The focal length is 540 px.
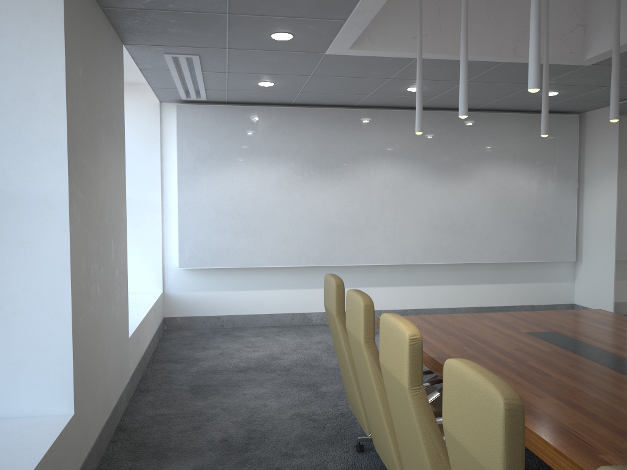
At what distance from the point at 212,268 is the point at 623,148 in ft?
21.6

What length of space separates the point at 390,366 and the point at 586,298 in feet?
26.0

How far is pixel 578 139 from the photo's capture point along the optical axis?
30.0 ft

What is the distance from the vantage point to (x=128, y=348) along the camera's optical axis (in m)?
5.39

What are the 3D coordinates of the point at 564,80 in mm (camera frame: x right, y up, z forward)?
(3163, 1950, 6850)

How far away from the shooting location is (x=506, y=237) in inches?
356

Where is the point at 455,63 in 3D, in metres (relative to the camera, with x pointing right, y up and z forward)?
(1.57, 1.90, 6.02)

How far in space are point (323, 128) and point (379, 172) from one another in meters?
1.14

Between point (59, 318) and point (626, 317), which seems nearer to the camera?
point (59, 318)

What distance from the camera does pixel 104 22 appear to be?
14.6 ft

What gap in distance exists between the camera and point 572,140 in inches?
360

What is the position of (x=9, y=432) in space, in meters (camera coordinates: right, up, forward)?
(-1.78, -1.16, 3.18)

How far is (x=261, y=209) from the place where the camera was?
837 cm

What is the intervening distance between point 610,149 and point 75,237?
816cm

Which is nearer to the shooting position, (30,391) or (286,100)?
(30,391)

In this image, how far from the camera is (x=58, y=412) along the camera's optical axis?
3454 millimetres

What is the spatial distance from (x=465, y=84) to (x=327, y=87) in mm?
3226

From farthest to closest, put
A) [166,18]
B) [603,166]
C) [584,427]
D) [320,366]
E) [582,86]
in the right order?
[603,166]
[582,86]
[320,366]
[166,18]
[584,427]

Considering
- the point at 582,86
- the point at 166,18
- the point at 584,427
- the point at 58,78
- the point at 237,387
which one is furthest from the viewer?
the point at 582,86

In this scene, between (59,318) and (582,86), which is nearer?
(59,318)

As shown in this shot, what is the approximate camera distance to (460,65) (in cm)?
427

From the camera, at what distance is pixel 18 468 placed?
2.75 meters

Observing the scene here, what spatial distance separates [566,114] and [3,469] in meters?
9.42
